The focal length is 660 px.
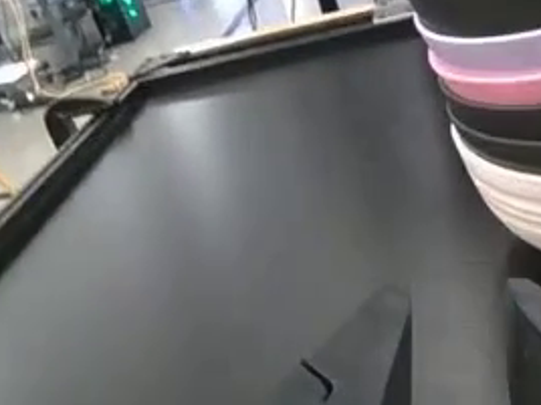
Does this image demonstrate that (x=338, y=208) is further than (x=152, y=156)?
No

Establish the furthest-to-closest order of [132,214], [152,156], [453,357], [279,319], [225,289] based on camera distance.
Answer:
[152,156], [132,214], [225,289], [279,319], [453,357]

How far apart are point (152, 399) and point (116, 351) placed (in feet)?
0.179

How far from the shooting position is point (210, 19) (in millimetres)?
4568

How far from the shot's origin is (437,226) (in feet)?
1.253

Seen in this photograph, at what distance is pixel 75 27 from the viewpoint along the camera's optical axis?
14.748ft

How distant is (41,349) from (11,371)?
0.76 inches

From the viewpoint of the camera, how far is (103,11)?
480.3cm

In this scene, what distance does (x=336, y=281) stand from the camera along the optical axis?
1.224 ft

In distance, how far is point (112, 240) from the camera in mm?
510

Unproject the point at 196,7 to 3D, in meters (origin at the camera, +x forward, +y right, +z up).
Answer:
(5.009, -0.516, 1.447)

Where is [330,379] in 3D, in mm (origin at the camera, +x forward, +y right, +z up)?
(71, 7, -19)

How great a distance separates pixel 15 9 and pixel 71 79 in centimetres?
50.7

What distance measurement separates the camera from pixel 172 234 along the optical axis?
48.8 cm

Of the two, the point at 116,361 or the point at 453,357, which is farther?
the point at 116,361

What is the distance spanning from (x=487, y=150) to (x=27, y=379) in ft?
0.941

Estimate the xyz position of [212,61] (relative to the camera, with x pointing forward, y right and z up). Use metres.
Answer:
(0.782, -0.062, 0.163)

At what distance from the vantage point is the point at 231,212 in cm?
48.5

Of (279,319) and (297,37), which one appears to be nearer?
(279,319)

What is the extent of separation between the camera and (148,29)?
16.068 feet

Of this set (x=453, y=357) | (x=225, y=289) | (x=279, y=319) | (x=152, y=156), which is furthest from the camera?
(x=152, y=156)

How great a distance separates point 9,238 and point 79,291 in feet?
0.421

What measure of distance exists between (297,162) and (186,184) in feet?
0.313
